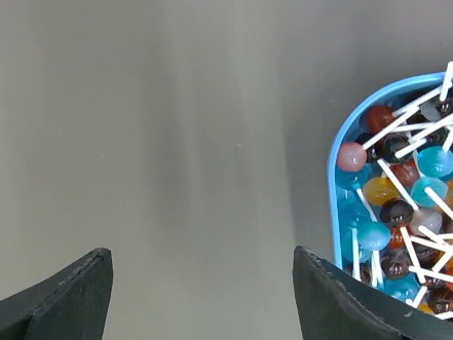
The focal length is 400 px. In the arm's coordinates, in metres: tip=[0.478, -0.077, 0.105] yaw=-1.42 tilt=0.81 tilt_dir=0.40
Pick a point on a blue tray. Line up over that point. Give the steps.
Blue tray: pixel (411, 84)
Spot straight below the gripper: (239, 227)
Error right in the picture ≈ 0.077 m
Error up in the picture ≈ 0.066 m
Picture right, in the arm's axes = (cos(yaw), sin(yaw)) = (cos(-1.42), sin(-1.42)) = (0.150, -0.989)
Picture up, in the arm's axes = (-sin(yaw), cos(yaw)) = (0.989, 0.150)
Move = error right · picture right + error up · picture up = 0.077 · (0.150, -0.989) + 0.066 · (0.989, 0.150) = (0.077, -0.066) m
Target = tip + move = (0.478, -0.077) + (0.077, -0.066) = (0.555, -0.143) m
Distance to move = √(0.077² + (-0.066)²) = 0.101 m
Lined up already (within 0.02 m)? 0.101 ≥ 0.02, so no
